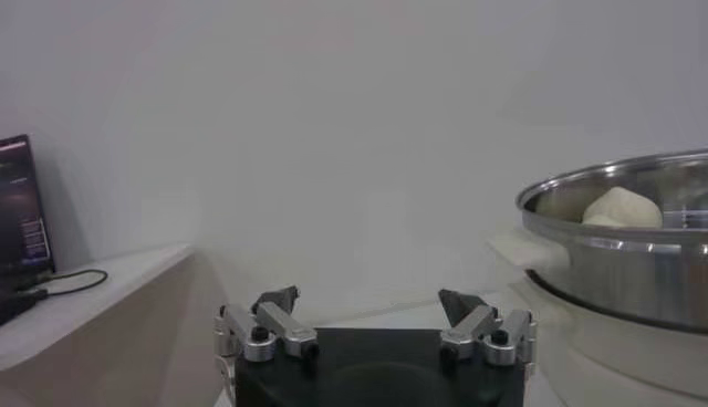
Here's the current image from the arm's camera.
Operator: Looking at this photo, would you say pixel (542, 250) is nearer to the camera than pixel (110, 125)? Answer yes or no.
Robot: Yes.
Operator: Which is at less depth: pixel (48, 317) or pixel (585, 59)?
Robot: Should be pixel (48, 317).
Operator: the depth at pixel (58, 105)?
Robot: Looks like 0.672 metres.
Operator: Let me check the distance from pixel (585, 59) to pixel (542, 250).
Robot: Around 0.443 metres.
Operator: the camera and pixel (115, 113) more than 1 metre apart? Answer yes or no.
Robot: No.
Operator: depth from camera for pixel (434, 114)
Robot: About 0.617 metres.
Operator: Estimate the true distance between pixel (434, 114) and pixel (58, 105).
Robot: I get 0.689 metres.
